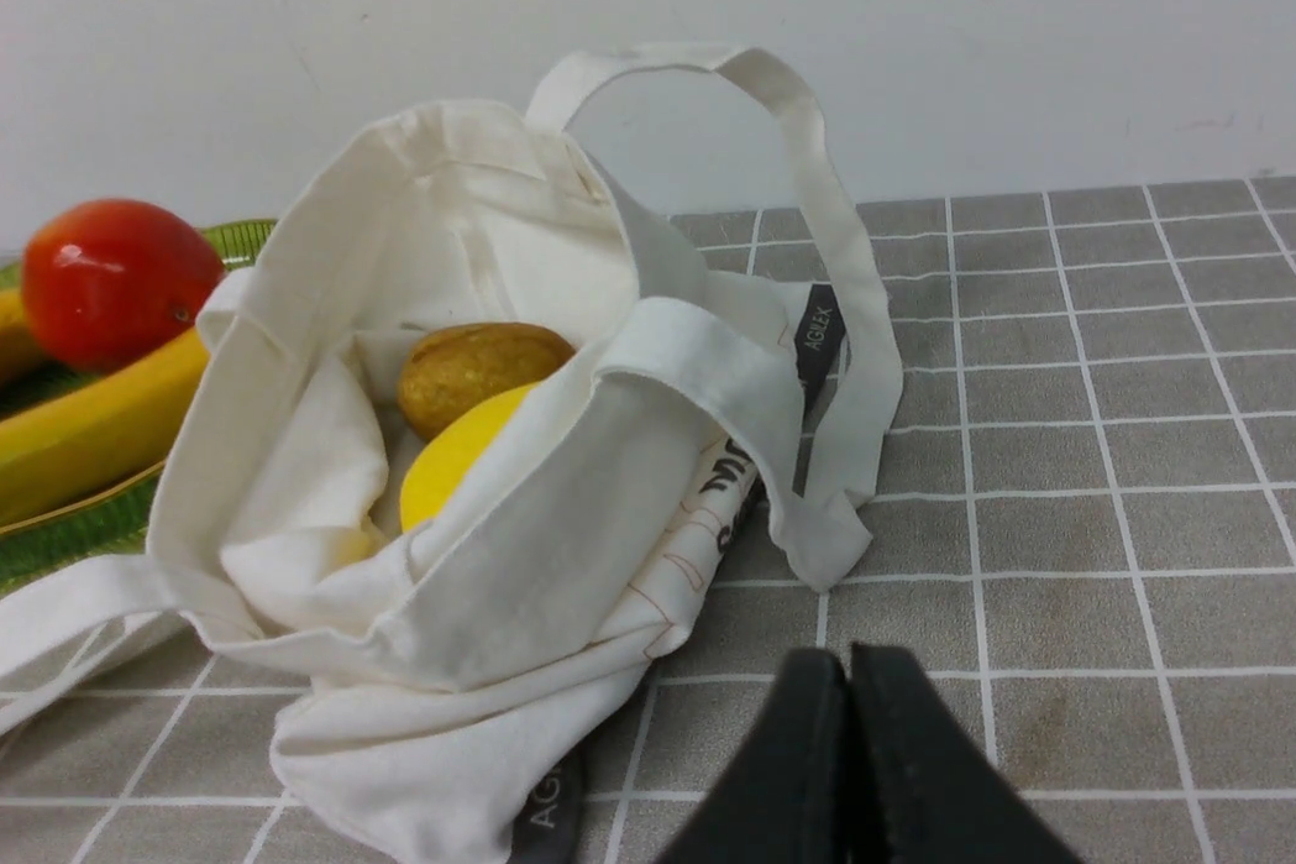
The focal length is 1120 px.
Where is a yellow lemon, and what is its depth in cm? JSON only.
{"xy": [437, 470], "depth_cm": 32.6}
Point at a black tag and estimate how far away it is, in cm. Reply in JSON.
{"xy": [554, 806], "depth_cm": 29.1}
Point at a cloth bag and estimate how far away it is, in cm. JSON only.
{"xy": [471, 627], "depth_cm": 28.3}
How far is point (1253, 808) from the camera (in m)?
0.280
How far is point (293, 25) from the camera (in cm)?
54.8
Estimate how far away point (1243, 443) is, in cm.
39.8
